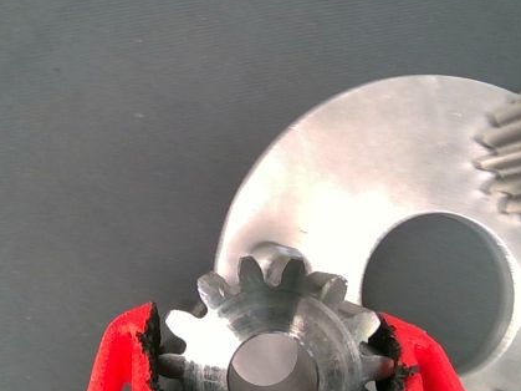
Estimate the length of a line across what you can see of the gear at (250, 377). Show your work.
Real size ≈ 3.5 cm
Endpoints: (166, 375), (368, 381)
Size in pixels = √((368 − 166)² + (381 − 375)²) = 202 px
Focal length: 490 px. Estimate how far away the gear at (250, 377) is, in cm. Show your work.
Depth = focal length × real size ÷ size in pixels = 490 × 3.5 ÷ 202 = 8.5 cm
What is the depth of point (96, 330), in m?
0.146
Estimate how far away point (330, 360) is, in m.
0.081
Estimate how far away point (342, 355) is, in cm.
8.2
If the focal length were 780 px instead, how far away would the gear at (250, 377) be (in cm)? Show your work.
Depth = focal length × real size ÷ size in pixels = 780 × 3.5 ÷ 202 = 13.5 cm
